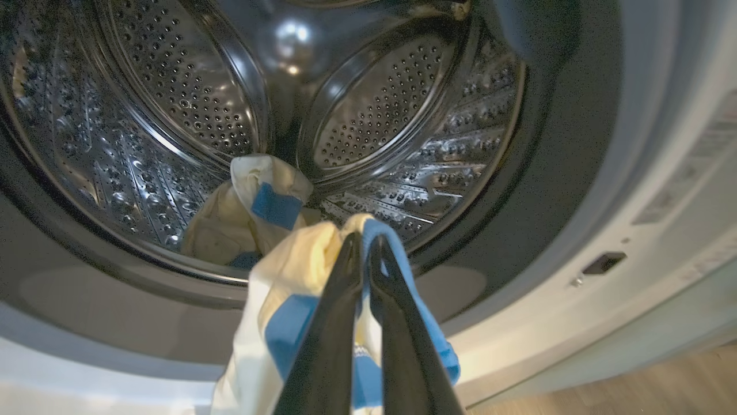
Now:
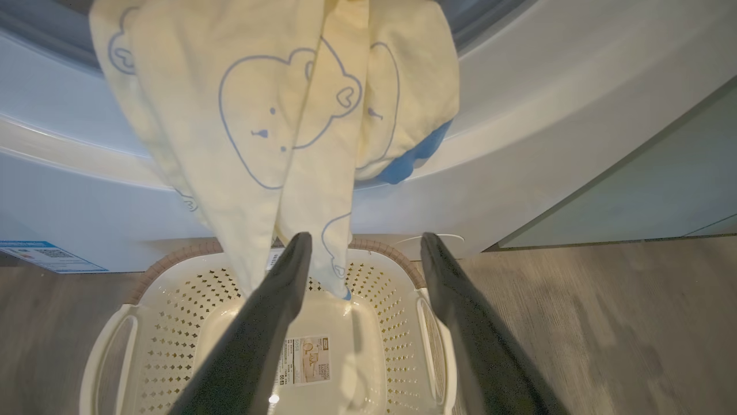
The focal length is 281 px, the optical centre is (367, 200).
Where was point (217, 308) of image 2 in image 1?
out of view
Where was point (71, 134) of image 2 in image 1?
[132, 399]
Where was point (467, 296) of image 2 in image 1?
on the gripper
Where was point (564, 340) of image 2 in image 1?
out of view
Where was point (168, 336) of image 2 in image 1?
out of view
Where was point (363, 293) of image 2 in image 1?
out of view
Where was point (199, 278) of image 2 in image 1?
out of view
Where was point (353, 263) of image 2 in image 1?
out of view
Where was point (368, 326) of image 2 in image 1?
out of view
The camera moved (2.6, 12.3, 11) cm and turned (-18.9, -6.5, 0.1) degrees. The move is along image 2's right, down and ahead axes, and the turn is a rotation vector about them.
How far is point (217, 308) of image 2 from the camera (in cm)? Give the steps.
Match in image 1: out of view, so can't triangulate
Depth ≈ 35.7 cm
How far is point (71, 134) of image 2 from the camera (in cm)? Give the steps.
Match in image 1: (132, 399)
Lens distortion: too large to triangulate
Depth ≈ 17.0 cm
